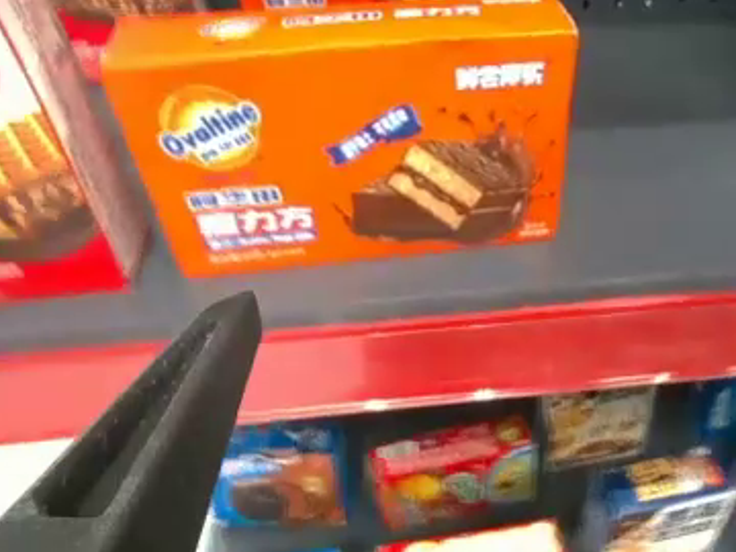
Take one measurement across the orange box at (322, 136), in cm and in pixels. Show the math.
Physical span ≈ 16.3 cm
Edges: (132, 149), (566, 121)
Span in the image = sqrt((566 - 132)^2 + (149 - 121)^2) = 435 px
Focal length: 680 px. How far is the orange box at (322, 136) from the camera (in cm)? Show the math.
Depth = focal length * physical span / span in the image = 680 * 16.3 / 435 = 25.5 cm
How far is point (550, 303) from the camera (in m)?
0.29
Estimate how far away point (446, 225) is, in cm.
29.3
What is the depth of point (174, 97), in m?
0.23
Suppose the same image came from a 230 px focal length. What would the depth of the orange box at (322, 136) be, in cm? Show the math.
Depth = focal length * physical span / span in the image = 230 * 16.3 / 435 = 8.6 cm
